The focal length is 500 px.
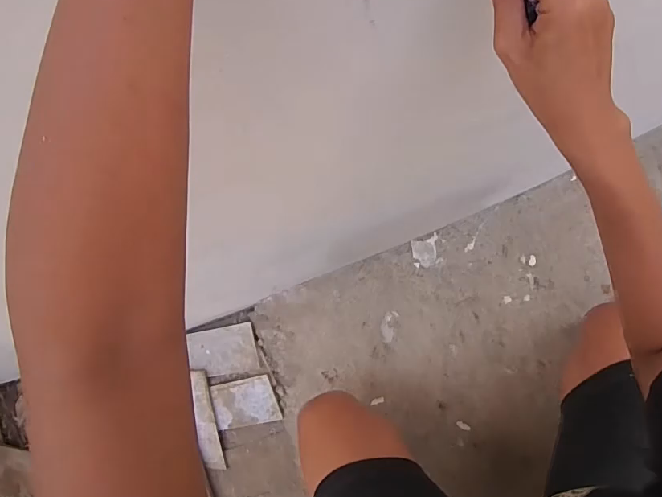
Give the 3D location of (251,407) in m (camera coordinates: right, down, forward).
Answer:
(-0.151, 0.290, 0.862)

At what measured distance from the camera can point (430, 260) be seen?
80.4 centimetres

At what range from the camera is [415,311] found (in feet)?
2.617

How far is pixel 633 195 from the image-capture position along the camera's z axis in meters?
0.270

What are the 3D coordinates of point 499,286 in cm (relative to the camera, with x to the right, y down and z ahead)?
(26.7, 6.7, 76.6)

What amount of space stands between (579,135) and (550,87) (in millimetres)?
36

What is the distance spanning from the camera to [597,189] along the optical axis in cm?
27.8

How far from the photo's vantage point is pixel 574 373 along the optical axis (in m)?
0.562

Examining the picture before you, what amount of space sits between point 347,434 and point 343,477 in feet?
0.209

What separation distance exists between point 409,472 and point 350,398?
0.149 meters

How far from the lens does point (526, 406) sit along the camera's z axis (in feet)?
2.344

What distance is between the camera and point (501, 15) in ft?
0.799

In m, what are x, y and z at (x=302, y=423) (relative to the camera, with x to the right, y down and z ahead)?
(-0.046, 0.249, 0.675)

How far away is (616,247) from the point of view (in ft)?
0.950

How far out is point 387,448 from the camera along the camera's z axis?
615 mm
